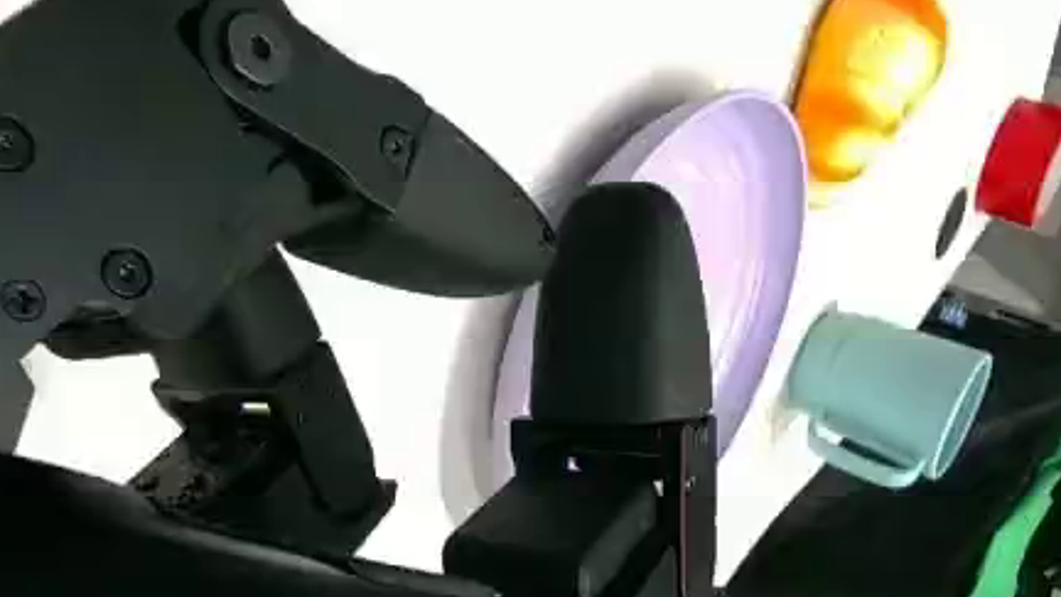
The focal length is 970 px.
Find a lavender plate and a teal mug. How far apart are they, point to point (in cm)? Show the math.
Lavender plate: at (750, 224), depth ≈ 40.8 cm
Teal mug: at (892, 394), depth ≈ 53.9 cm
Gap in the image plane ≈ 12.4 cm
Depth gap = 53.9 - 40.8 = 13.1 cm
Straight-line distance = sqrt(gap in the image plane^2 + depth gap^2) = sqrt(12.4^2 + 13.1^2) = 18.0 cm
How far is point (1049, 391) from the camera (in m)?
1.16
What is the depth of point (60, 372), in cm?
19.5
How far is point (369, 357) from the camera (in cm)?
26.7
